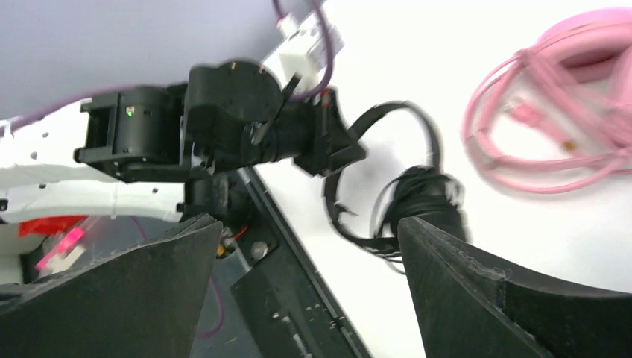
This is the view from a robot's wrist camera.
what sideways move puts the gripper in line with the pink headphones, in cm?
29.6 cm right
How far is it, along the gripper's heading, from the fingertips to the pink headphones, in cm?
about 24.8 cm
